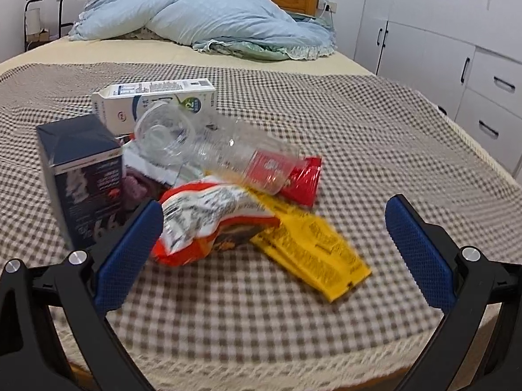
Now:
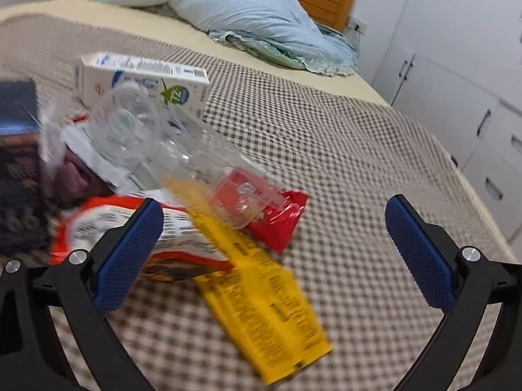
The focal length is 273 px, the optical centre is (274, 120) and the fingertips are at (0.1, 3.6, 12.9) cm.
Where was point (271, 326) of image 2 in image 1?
[320, 259]
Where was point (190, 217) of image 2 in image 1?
[241, 187]
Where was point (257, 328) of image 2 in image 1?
[310, 262]
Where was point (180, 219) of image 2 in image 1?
[235, 188]
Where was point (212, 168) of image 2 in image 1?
[239, 156]
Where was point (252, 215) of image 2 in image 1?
[281, 183]
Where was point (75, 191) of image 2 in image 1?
[138, 198]
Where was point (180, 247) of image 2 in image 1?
[239, 211]
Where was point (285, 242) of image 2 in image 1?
[312, 199]
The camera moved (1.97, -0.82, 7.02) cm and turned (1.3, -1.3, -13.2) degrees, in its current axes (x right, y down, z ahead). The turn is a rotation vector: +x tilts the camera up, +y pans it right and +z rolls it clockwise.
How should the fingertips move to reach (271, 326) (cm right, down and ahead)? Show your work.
Match in image 1: (320, 259)
Lens distortion: too large to triangulate
Depth by eye ≈ 16.1 cm
Right of the camera ≈ -0.2 cm
Down from the camera ≈ 15.4 cm
Offset = (right, down, depth) - fingertips = (-0.2, 15.4, 16.1) - (0.1, 3.6, 12.9) = (-0.3, 11.8, 3.2) cm
Between the fingers? no
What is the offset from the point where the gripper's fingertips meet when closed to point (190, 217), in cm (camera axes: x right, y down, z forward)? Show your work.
Match in image 1: (241, 187)
Lens distortion: too large to triangulate
Depth by eye ≈ 17.3 cm
Right of the camera ≈ -5.8 cm
Down from the camera ≈ 6.6 cm
Offset = (right, down, depth) - fingertips = (-5.8, 6.6, 17.3) - (0.1, 3.6, 12.9) = (-5.9, 3.0, 4.4) cm
Between the fingers? no
